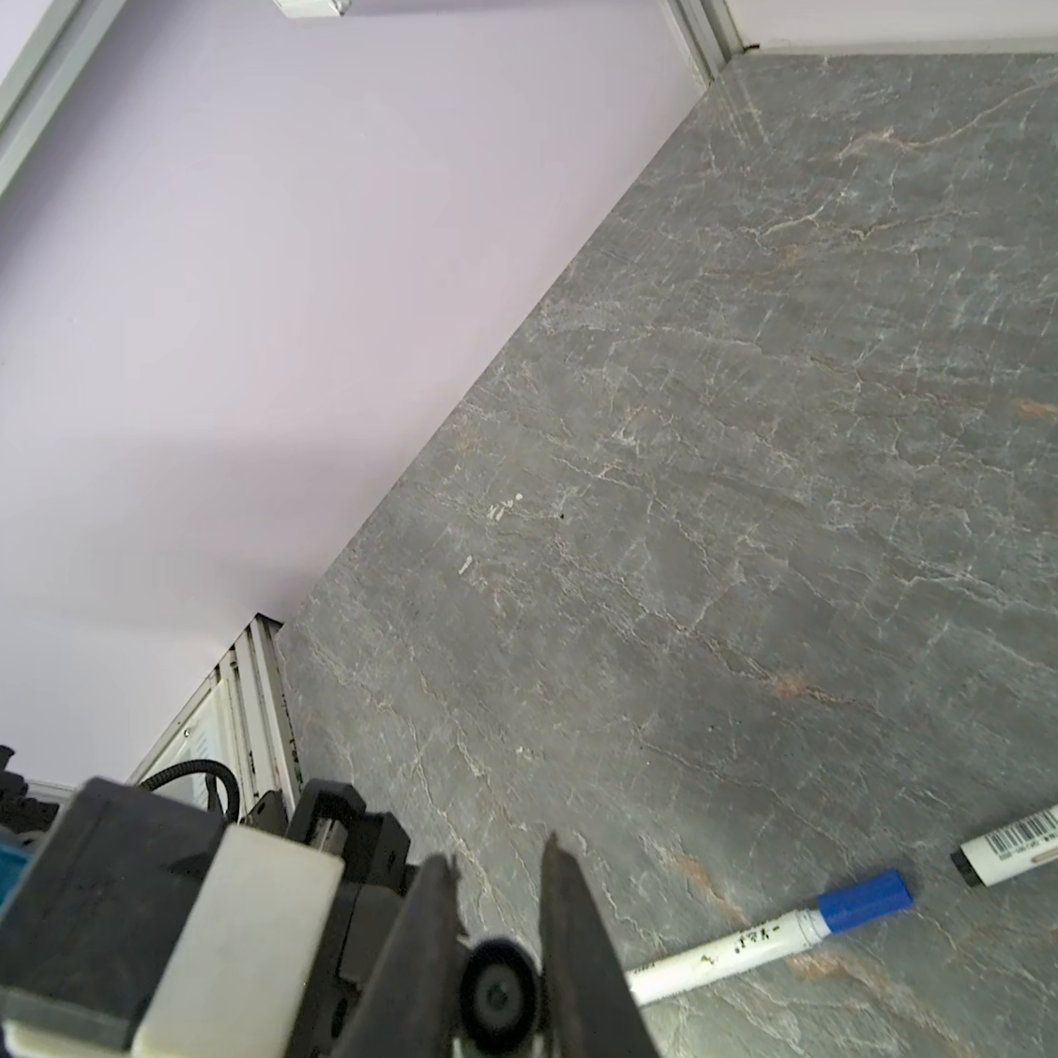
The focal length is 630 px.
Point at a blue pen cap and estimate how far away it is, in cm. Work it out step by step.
Position in the image: (869, 899)
Endpoints: (823, 916), (906, 887)
Apparent span = sqrt((906 - 823)^2 + (916 - 887)^2) = 88 px
True span ≈ 3.4 cm
Depth = focal length * true span / apparent span = 630 * 3.4 / 88 = 24.3 cm
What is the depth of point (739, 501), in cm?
38.4
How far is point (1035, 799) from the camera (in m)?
0.25
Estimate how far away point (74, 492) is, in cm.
57.0
